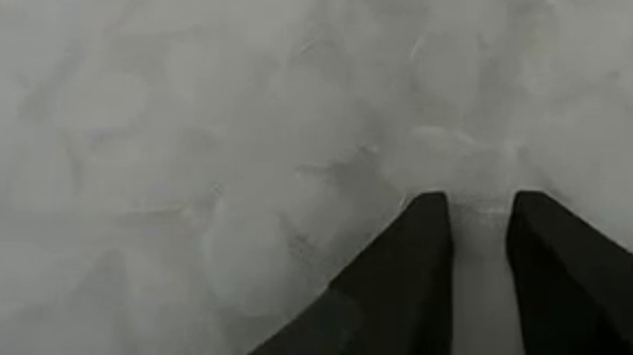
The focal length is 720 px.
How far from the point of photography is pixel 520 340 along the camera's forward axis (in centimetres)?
10.5

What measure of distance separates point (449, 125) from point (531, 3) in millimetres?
24

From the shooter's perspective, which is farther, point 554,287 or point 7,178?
point 7,178

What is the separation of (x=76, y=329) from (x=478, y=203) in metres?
0.07

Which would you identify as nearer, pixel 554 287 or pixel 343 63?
pixel 554 287

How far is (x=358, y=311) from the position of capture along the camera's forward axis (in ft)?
0.23

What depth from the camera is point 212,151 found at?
12.1cm

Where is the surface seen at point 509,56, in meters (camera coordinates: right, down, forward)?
(0.031, -0.019, 0.111)

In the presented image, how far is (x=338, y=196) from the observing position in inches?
4.57

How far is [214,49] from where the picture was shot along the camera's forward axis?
0.401ft

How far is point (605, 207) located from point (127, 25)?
8.5 centimetres

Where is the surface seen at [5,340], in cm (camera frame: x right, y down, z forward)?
(-4.9, 2.6, 12.5)

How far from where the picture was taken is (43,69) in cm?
13.0

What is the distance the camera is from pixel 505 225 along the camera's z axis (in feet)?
0.35

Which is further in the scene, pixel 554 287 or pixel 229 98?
pixel 229 98

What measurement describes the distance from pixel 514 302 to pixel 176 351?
2.05 inches

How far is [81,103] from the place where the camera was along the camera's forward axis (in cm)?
12.7

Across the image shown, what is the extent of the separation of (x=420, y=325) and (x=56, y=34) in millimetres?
91

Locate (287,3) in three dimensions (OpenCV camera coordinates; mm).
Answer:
(-5, -29, 120)

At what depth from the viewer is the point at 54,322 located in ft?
0.40
